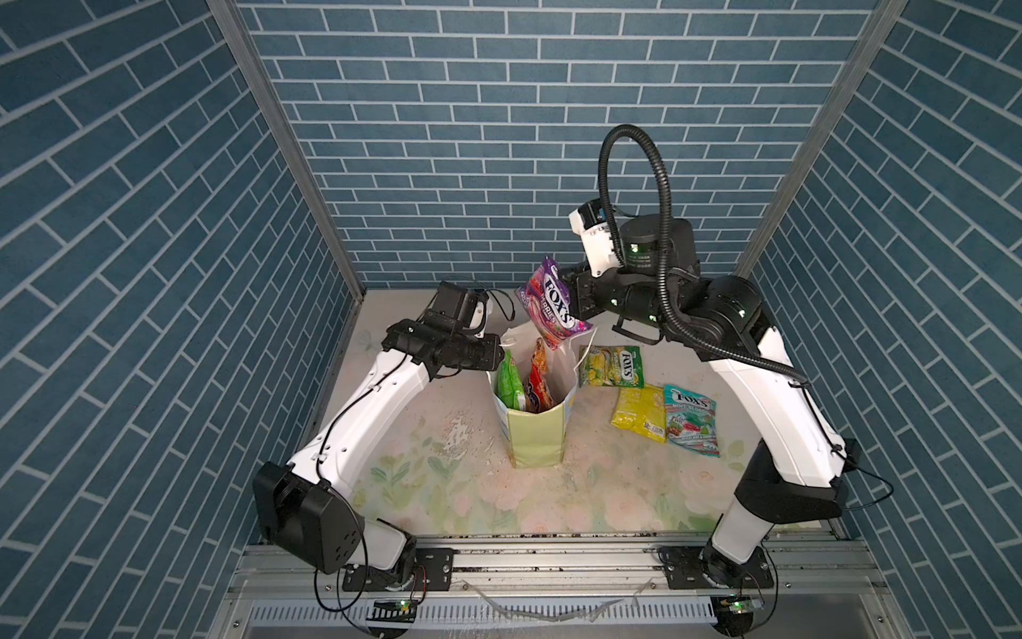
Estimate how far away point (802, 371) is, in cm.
95.6
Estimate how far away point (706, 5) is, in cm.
71.6
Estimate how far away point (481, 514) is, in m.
0.824
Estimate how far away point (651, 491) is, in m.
0.854
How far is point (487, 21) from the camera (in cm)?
73.1
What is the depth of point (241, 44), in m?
0.739
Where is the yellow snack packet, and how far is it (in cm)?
(642, 410), 94.3 cm
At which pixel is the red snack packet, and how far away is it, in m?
(536, 394), 0.854 m
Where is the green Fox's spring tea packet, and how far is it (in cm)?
(611, 366), 101.1 cm
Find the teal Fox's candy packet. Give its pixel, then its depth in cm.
(692, 418), 90.8 cm
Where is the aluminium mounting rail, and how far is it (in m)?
(508, 591), 0.736 m
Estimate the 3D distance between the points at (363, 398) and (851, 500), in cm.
97.5
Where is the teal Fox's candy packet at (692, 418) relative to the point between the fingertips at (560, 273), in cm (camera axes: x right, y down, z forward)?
32.8, 29.6, 30.7
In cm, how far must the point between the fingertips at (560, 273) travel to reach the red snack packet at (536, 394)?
34.4
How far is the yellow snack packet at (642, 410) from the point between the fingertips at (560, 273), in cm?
49.8
